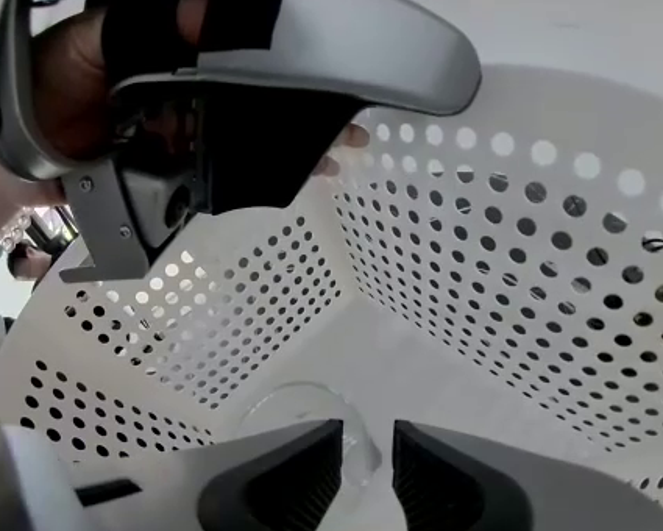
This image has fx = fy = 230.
Query: What's the straight distance from the white perforated basket at (571, 270) over to the point at (423, 213) (inches)?
Result: 3.3
Query: Can you tell how far the point at (485, 200) is from the camera (inches)?
Result: 3.7
Query: I'd like the distance from the camera to the white perforated basket at (571, 270). In inches, please.
Result: 2.8
Query: Give the 3D distance separating the point at (278, 372) and the point at (526, 169). In inches, please.
Result: 10.9
Query: Tell me the distance between the camera and the point at (515, 188). In inches, please.
Result: 3.2
Query: Which object lies further away from the lens, the point at (278, 372) or the point at (526, 169)?
Result: point at (278, 372)
